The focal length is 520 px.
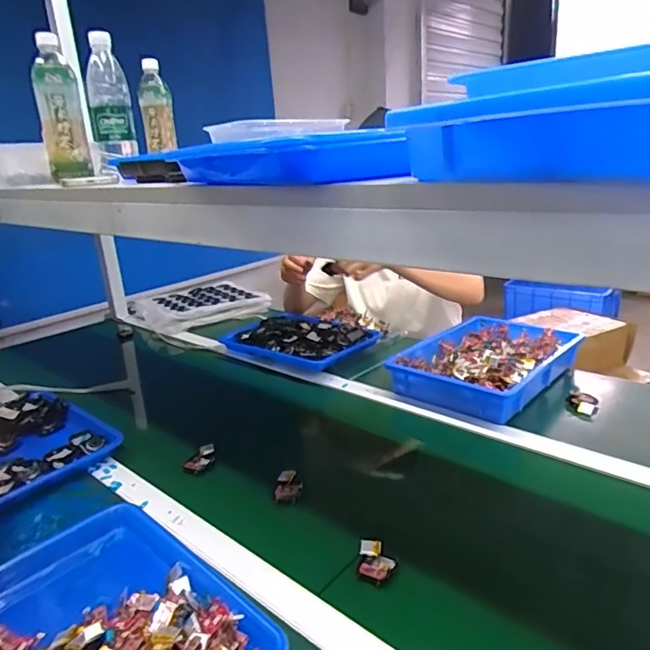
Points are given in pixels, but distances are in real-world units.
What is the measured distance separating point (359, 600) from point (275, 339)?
676 millimetres

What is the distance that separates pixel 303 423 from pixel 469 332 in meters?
0.439

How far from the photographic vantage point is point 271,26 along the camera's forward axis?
2.245 m

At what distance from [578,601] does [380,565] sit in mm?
200

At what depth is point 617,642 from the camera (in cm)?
48.9

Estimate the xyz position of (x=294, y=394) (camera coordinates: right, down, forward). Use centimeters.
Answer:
(-7.1, 16.4, 123.0)

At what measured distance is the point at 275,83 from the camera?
2.312 meters

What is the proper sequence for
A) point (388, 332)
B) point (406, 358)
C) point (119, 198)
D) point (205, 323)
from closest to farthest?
1. point (119, 198)
2. point (406, 358)
3. point (388, 332)
4. point (205, 323)

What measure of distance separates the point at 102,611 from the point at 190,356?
0.924 metres

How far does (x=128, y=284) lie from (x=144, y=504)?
4.190 feet

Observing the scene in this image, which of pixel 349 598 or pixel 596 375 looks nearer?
pixel 349 598

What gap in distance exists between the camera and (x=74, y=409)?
889mm

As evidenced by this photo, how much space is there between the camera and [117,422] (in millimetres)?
1237

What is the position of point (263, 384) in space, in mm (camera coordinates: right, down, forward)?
(-149, 144, 1267)

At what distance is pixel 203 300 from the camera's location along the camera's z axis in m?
1.509

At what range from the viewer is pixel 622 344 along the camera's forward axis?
2252 mm

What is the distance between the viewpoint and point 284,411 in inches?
49.01

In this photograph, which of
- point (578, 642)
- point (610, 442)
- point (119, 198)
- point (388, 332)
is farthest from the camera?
point (610, 442)

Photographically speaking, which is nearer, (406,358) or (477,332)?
(406,358)

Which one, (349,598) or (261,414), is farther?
(261,414)

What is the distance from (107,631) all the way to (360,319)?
865 mm

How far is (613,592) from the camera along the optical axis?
0.525m

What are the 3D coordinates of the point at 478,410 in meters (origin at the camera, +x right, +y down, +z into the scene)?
(0.247, 0.138, 0.839)
